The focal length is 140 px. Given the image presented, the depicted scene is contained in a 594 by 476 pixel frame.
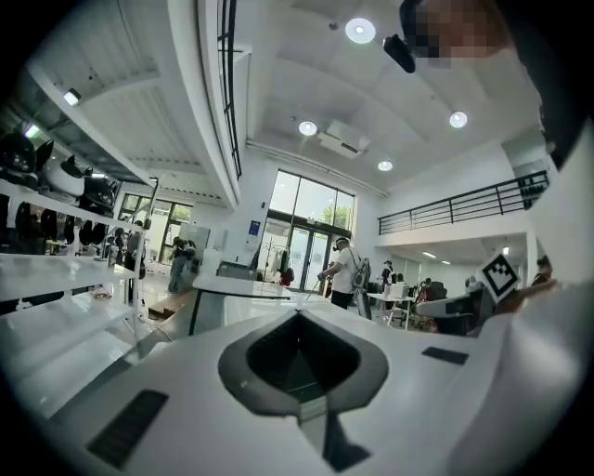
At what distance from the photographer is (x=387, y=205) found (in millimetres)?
5263

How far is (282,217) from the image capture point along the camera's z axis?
4769mm

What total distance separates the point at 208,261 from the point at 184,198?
7.474 ft

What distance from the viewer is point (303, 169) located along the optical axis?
16.572 feet

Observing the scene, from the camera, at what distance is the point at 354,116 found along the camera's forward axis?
3.133m

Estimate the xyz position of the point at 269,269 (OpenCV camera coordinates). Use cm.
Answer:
(-82.2, 89.9, 430.6)

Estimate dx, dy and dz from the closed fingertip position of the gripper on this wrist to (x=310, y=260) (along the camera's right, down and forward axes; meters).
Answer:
(0.515, 0.678, 4.880)

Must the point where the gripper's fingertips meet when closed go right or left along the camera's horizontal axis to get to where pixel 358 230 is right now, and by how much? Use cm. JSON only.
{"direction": "right", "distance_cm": 244.1}

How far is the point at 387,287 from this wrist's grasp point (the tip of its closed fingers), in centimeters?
289.6

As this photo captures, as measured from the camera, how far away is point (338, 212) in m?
5.406

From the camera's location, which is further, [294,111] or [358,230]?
[358,230]

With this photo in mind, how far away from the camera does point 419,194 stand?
12.762ft

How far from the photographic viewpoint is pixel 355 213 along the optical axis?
5.374 metres

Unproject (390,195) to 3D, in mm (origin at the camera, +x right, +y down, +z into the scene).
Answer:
(4041, -1920, 5210)

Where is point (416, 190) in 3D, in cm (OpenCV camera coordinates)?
(437.4, -183.3, 402.4)

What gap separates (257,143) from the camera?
4.155 metres

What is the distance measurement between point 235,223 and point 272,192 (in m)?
1.622

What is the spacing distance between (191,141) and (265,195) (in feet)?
10.350

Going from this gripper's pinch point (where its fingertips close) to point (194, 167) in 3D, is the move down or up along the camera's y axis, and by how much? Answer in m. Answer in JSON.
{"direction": "up", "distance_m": 1.564}

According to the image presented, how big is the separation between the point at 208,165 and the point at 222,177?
0.516 metres

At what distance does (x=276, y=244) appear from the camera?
4574mm

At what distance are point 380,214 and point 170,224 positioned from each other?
8.036m

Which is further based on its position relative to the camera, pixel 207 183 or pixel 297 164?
pixel 297 164

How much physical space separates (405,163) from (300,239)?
4.872m

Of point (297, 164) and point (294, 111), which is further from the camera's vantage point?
point (297, 164)
